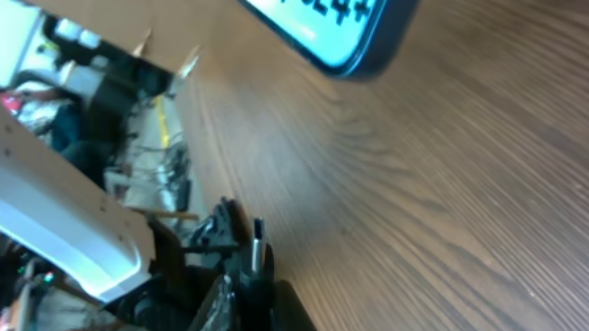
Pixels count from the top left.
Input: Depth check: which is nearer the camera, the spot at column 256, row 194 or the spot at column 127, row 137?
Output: spot at column 256, row 194
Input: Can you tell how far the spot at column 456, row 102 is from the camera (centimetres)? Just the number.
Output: 36
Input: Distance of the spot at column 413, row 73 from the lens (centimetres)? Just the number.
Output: 41
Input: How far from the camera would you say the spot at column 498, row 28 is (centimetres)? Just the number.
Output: 35
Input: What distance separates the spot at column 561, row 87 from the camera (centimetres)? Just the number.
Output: 30
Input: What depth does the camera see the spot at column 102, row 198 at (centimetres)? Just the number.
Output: 33
